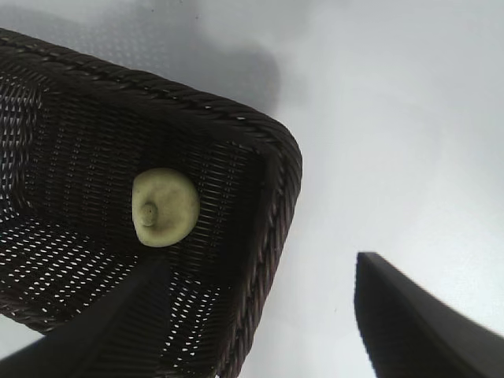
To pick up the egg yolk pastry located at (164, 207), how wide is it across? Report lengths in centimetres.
5.2 cm
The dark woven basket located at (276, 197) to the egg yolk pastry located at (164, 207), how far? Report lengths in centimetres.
12.6 cm
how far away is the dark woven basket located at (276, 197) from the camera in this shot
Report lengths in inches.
8.6 in
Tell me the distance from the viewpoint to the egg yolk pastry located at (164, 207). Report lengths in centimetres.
31.3 cm
